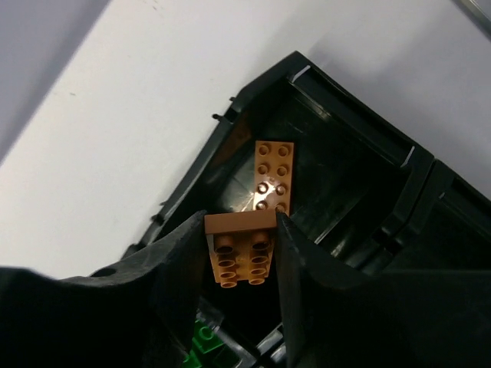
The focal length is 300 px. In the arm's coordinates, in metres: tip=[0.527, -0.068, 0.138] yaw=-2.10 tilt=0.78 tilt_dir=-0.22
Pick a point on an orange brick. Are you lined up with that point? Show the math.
Orange brick: pixel (239, 263)
Where the gripper would land, going straight down: (240, 219)
Offset right in the image ≈ -0.002 m
Offset up in the image ≈ -0.024 m
Image right, in the arm's axes = (cos(yaw), sin(yaw)) = (cos(-2.10), sin(-2.10)) = (-0.505, -0.863)
Image up, in the arm's axes = (-sin(yaw), cos(yaw)) = (0.863, -0.505)
Move = offset right × image right + offset up × image up = -0.002 × (-0.505, -0.863) + (-0.024) × (0.863, -0.505) = (-0.020, 0.014) m
New position = tip + move = (0.527, -0.068) + (-0.020, 0.014) = (0.507, -0.054) m
Distance to move = √((-0.020)² + 0.014²) = 0.024 m
Lined up (within 0.02 m)? 0.024 ≥ 0.02, so no
